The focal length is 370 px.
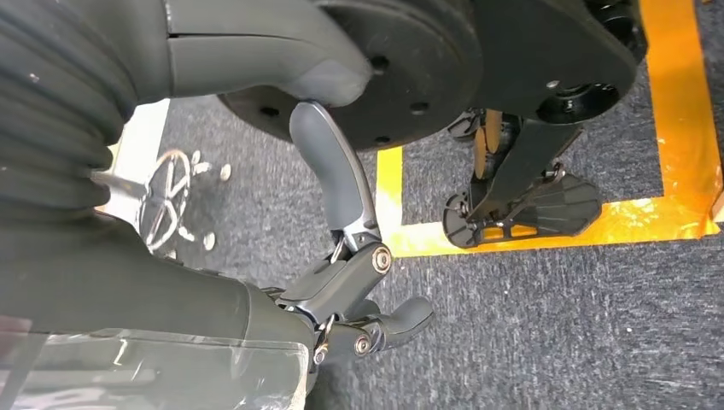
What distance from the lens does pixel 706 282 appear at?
16.75 inches

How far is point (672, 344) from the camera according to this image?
0.424 metres

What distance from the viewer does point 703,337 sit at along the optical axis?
41.4cm

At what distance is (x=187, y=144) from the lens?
0.920 metres

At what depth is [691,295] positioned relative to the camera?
42.8 cm

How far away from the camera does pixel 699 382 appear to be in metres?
0.405
